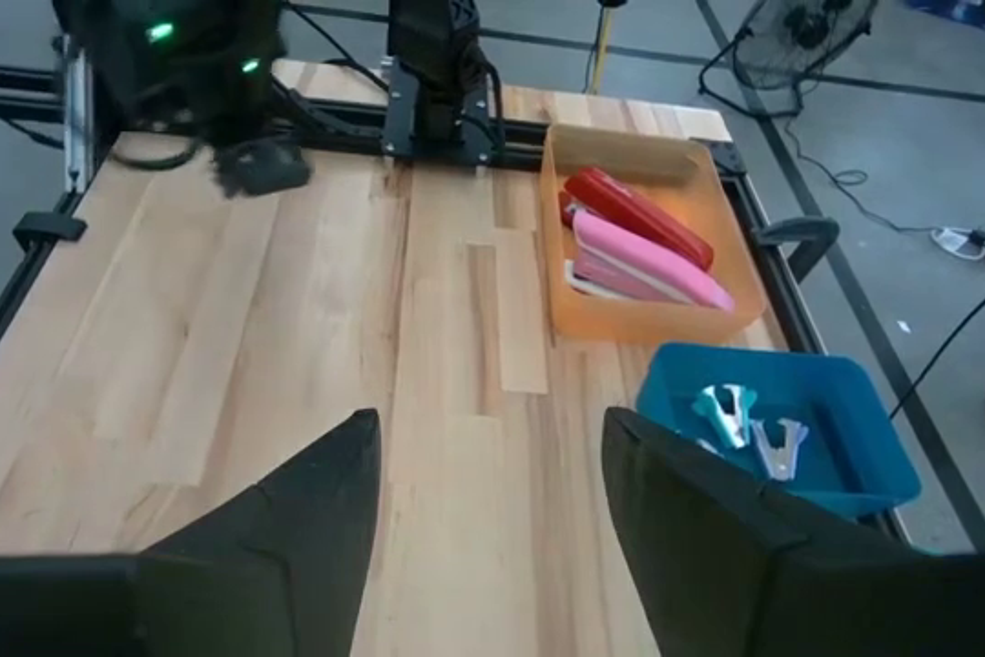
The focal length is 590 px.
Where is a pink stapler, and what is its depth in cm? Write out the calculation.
Location: (635, 267)
Edges: (577, 241), (728, 310)
Apparent span = sqrt((728 - 577)**2 + (310 - 241)**2) = 166 px
Real span ~ 15.4 cm
Depth = focal length * real span / apparent span = 590 * 15.4 / 166 = 54.7 cm
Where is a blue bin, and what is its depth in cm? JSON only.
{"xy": [841, 417], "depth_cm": 50.9}
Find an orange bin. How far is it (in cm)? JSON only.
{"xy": [659, 165], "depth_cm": 68.6}
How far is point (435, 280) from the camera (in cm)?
58.9
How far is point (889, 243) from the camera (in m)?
2.064
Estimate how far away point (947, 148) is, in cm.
250.8
